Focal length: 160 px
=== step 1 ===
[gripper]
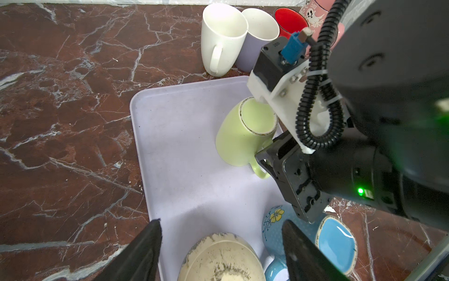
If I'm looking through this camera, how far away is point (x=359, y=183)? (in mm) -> 109
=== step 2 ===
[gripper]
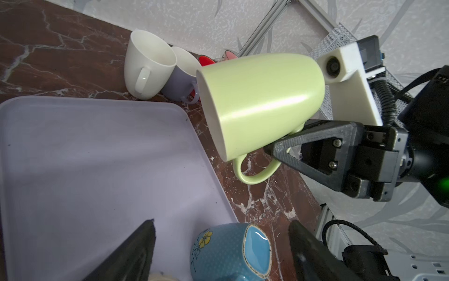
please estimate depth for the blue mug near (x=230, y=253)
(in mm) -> 191
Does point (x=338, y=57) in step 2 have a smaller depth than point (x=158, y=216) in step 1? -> yes
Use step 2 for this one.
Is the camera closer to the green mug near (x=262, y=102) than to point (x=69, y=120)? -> yes
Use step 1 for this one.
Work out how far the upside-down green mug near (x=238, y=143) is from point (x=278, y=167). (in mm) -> 90
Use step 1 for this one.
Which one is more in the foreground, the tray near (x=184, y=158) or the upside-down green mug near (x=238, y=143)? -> upside-down green mug
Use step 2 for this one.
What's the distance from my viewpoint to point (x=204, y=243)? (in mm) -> 228
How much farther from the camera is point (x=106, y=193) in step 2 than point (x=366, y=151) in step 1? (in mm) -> 109
